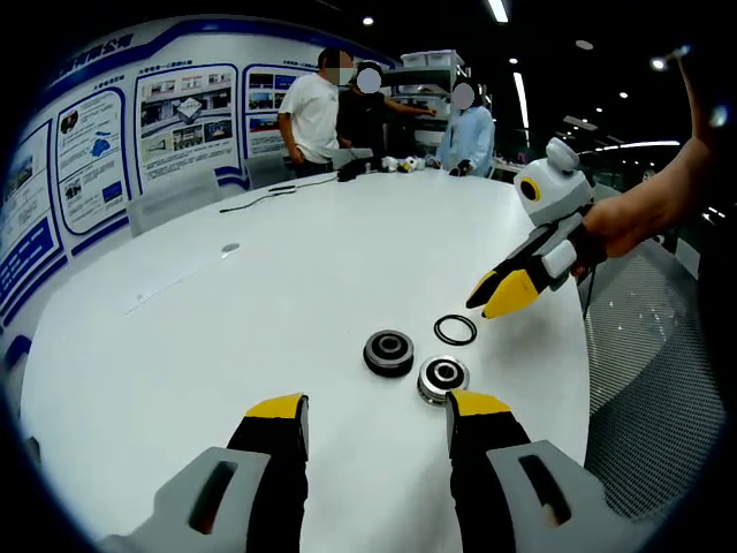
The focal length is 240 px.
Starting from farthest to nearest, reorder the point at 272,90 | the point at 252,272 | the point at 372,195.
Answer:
the point at 272,90, the point at 372,195, the point at 252,272

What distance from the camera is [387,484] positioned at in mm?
121

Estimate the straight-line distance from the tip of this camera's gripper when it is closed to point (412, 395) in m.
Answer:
0.083

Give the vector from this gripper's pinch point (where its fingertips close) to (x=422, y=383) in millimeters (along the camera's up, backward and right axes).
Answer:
(-20, -62, 35)

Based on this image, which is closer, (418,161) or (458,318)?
(458,318)

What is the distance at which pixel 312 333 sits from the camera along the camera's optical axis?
24.5 centimetres

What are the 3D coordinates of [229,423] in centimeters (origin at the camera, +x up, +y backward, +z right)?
(-11.5, -15.0, -11.7)

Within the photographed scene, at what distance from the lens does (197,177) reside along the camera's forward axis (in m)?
0.755

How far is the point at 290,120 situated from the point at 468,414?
1.754m

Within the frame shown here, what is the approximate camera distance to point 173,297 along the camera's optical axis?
287mm

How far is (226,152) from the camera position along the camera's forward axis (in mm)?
1638

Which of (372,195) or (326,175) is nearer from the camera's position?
(372,195)

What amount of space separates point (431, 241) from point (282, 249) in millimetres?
274

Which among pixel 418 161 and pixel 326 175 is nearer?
pixel 326 175

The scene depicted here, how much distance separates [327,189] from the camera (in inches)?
33.96

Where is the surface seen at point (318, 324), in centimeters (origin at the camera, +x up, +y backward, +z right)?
(-4.5, -25.7, -5.9)

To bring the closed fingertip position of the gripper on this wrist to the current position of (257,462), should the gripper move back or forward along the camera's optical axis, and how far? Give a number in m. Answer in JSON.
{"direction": "back", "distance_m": 0.063}

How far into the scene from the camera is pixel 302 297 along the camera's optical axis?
296mm

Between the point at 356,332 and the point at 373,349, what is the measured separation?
4.7cm

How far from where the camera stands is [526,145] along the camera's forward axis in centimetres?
416.3

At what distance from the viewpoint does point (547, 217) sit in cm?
20.2

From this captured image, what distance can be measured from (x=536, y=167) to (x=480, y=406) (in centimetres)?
21.9

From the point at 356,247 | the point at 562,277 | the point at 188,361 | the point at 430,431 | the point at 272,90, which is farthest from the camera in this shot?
the point at 272,90

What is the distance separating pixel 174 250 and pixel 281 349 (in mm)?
463

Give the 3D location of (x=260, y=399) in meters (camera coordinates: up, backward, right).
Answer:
(-0.099, -0.174, -0.095)

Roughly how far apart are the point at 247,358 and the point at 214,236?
1.382 feet

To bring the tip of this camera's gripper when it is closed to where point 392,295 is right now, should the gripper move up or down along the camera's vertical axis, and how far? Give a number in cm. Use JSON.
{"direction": "up", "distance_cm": 4.2}
